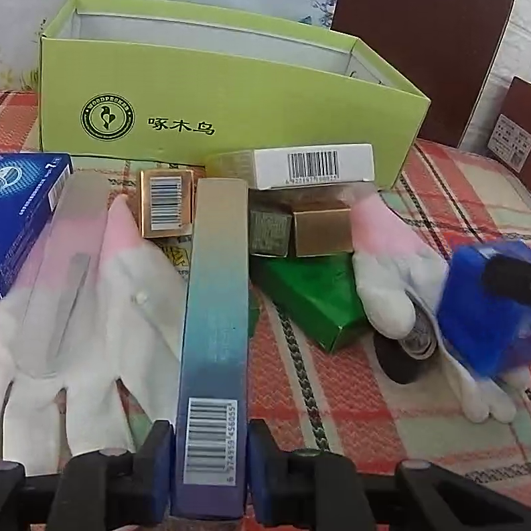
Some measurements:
| proximity winner the long thin box at (x=211, y=408) vs the green box at (x=137, y=78) | The long thin box. |
| estimated width of the long thin box at (x=211, y=408) | 1.9 cm. |
